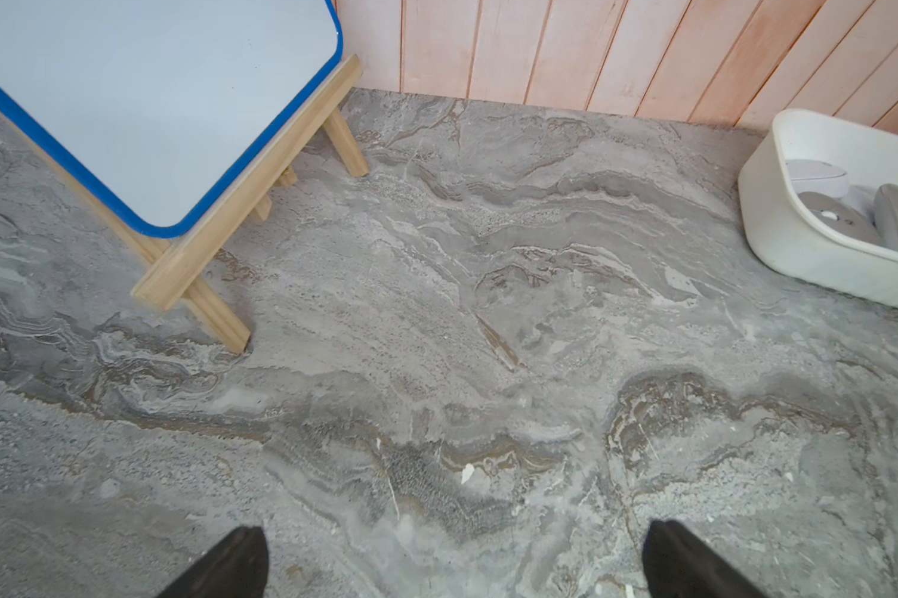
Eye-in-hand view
What is the two-direction offset between the gripper axis and the wooden easel at (110,68)? (in centimetres) Number only. Positive means right and up. -> -16.0, 9.8
lateral offset of the box at (860,278) from the gripper fingers? (in centimetres) Number only. Positive means right. -> 35.1
Depth of the wooden easel at (110,68) from the viewer? (in centimetres) Number only. -> 18.6
